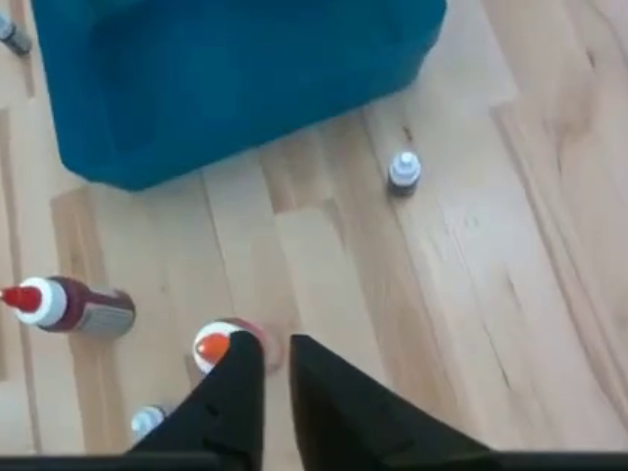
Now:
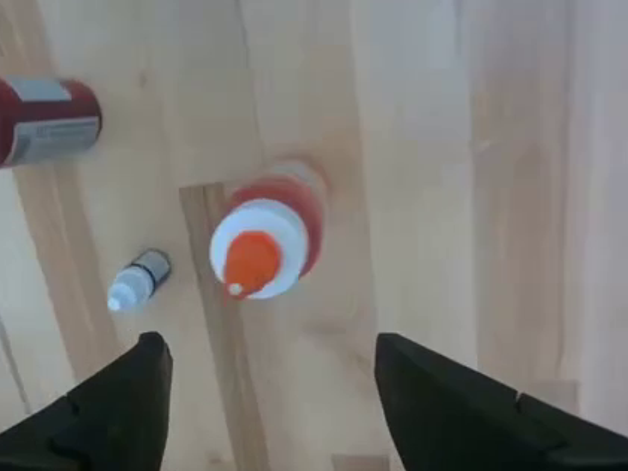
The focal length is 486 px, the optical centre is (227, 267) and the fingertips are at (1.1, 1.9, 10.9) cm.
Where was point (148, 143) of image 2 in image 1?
[165, 328]
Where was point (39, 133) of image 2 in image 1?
[98, 312]
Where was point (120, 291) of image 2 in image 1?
[139, 418]
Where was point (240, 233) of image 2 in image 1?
[209, 333]
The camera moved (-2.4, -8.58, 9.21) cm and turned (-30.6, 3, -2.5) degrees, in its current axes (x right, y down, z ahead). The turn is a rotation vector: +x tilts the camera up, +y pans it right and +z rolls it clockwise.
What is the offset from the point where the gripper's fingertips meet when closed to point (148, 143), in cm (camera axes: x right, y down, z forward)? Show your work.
In image 1: (165, 328)
Lens distortion: small
Without the rotation = (165, 328) rotated by (30.6, -3, 2.5) degrees = (135, 52)
Shift in y = 52 − 143 = -91 px
Pixels from centre = 52 − 267 = -215 px
Depth = (focal length × move down − pixels from centre × move ahead) / shift = (486 × (-8.58) − (-215) × 9.21) / (-91) = (-4169.88 − (-1980.15)) / (-91) = -2189.73 / (-91) = 24.1 cm
Right of the camera = (x − centre x) × depth / focal length = (148 − 227) × 24.1 / 486 = -3.9 cm
Down from the camera = (y − centre y) × depth / focal length = (143 − 267) × 24.1 / 486 = -6.1 cm
Offset = (right, down, depth) − fingertips = (-3.9, -6.1, 24.1) − (1.1, 1.9, 10.9) = (-5.0, -8.0, 13.2) cm
Between the fingers? no
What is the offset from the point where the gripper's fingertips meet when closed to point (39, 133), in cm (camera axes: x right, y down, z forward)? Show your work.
In image 1: (98, 312)
Lens distortion: small
Without the rotation = (98, 312) rotated by (30.6, -3, 2.5) degrees = (59, 28)
Shift in y = 28 − 133 = -105 px
Pixels from centre = 28 − 267 = -239 px
Depth = (focal length × move down − pixels from centre × move ahead) / shift = (486 × (-8.58) − (-239) × 9.21) / (-105) = (-4169.88 − (-2201.19)) / (-105) = -1968.69 / (-105) = 18.7 cm
Right of the camera = (x − centre x) × depth / focal length = (39 − 227) × 18.7 / 486 = -7.2 cm
Down from the camera = (y − centre y) × depth / focal length = (133 − 267) × 18.7 / 486 = -5.2 cm
Offset = (right, down, depth) − fingertips = (-7.2, -5.2, 18.7) − (1.1, 1.9, 10.9) = (-8.3, -7.1, 7.8) cm
Between the fingers? no
